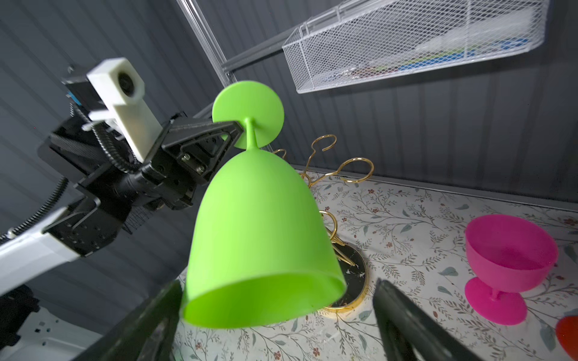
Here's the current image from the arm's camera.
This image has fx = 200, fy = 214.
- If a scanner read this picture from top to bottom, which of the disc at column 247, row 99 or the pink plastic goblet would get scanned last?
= the pink plastic goblet
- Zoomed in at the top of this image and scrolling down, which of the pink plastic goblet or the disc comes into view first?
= the disc
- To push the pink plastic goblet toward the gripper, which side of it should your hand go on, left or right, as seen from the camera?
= right
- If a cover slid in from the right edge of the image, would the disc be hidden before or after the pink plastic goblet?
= after
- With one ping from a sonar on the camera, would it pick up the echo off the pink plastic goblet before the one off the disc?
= no
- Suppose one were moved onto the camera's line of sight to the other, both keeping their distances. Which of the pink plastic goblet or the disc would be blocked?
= the pink plastic goblet
